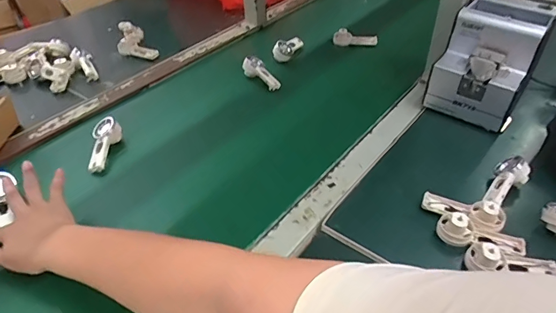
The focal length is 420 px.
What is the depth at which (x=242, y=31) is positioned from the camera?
36.88 inches

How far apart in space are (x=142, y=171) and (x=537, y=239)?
0.65 meters

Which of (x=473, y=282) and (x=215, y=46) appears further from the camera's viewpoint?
(x=215, y=46)

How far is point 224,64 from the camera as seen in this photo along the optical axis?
0.83 metres

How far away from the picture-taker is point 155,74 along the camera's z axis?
2.637ft

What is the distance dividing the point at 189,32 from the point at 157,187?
24.12 inches

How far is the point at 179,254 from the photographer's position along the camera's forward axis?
1.088 ft

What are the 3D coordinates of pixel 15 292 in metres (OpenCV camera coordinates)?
(-0.284, 0.147, 0.455)

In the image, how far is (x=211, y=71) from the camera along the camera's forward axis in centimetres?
82.6

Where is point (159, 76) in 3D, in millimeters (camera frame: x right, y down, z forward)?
(-227, -154, 806)

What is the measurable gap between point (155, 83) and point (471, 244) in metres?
0.60

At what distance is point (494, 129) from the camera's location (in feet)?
2.12

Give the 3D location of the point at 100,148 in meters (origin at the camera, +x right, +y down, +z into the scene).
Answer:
(-0.264, -0.012, 0.624)

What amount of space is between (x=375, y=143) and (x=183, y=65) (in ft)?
1.40

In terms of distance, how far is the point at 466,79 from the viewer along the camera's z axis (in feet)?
2.11

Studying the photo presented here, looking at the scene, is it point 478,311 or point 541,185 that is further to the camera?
point 541,185

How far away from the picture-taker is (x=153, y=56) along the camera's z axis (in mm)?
838

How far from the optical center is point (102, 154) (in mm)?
615

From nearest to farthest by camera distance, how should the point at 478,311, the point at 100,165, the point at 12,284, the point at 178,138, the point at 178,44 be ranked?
the point at 478,311, the point at 12,284, the point at 100,165, the point at 178,138, the point at 178,44

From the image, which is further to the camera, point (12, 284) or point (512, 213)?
point (512, 213)

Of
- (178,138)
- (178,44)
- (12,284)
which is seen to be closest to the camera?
(12,284)

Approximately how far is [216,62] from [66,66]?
11.15 inches

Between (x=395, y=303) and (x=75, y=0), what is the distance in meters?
2.06
